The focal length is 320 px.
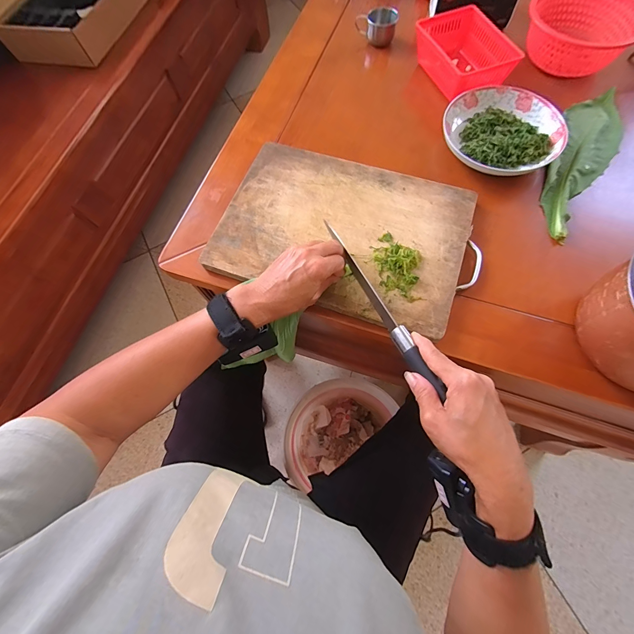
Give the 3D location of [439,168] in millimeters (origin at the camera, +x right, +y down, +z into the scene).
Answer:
(196, -237, 507)

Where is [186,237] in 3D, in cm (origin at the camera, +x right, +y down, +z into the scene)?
(-19.5, -12.0, 47.6)

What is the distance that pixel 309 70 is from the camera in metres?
0.60

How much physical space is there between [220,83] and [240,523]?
1.52 meters

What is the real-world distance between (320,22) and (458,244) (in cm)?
58.2

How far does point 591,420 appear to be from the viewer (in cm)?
53.8

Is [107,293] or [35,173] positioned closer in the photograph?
[35,173]

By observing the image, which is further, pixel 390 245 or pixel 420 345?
pixel 390 245

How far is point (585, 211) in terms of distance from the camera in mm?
460

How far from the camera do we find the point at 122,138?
86.3cm

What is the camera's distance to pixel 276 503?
25.4 centimetres

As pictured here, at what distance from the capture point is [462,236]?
434 millimetres

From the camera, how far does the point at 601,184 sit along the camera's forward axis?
475 millimetres

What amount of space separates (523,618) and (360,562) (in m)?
0.14

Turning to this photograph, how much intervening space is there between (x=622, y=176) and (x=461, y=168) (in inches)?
9.32

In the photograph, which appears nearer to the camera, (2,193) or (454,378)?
(454,378)

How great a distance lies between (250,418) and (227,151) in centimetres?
46.0

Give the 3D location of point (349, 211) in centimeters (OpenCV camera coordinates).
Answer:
(4.7, -15.2, 45.8)

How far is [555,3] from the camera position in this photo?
0.56m

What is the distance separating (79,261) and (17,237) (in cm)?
14.9

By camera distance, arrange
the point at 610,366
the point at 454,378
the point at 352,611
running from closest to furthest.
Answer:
the point at 352,611 < the point at 454,378 < the point at 610,366

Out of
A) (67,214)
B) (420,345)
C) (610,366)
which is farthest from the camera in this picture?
(67,214)

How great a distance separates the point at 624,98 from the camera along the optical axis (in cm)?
55.9
